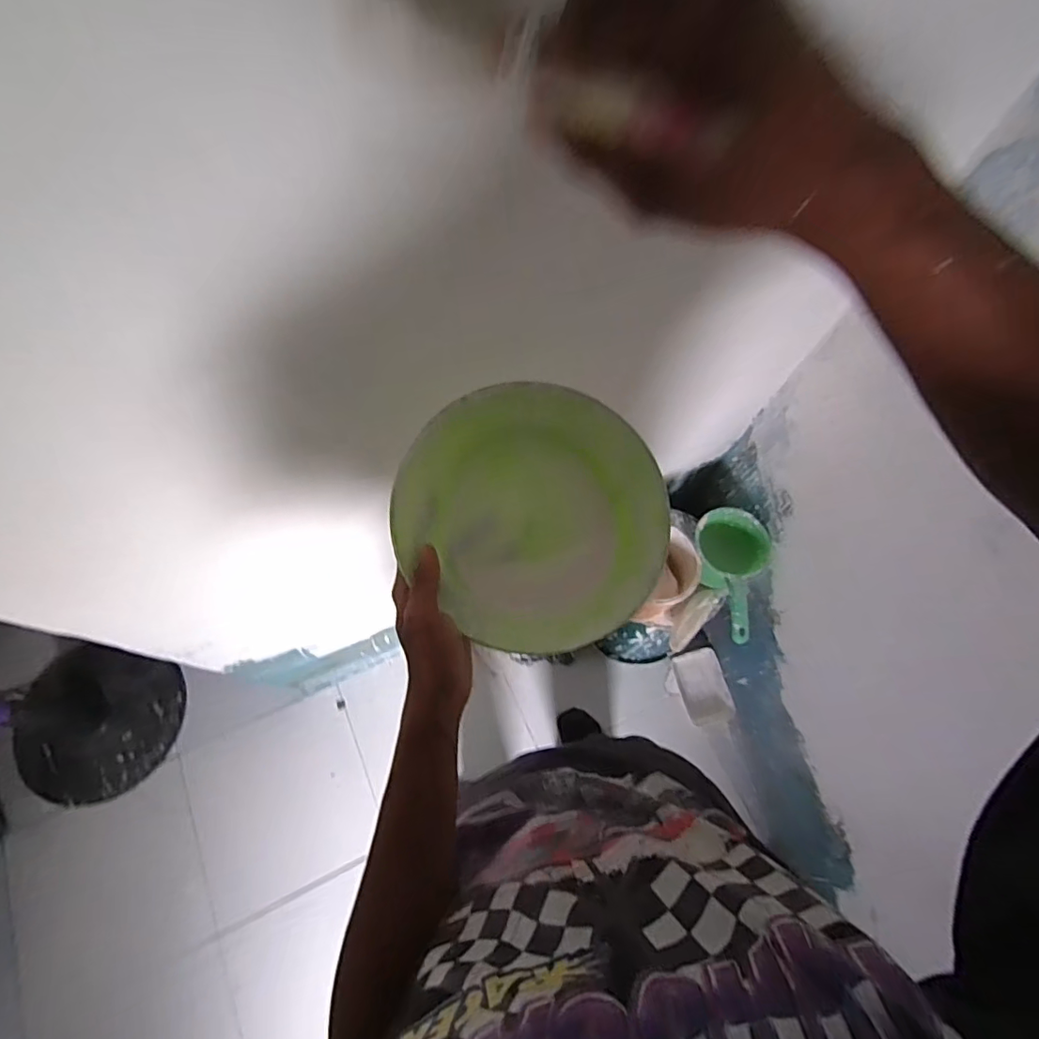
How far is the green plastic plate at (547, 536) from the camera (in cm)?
43.4
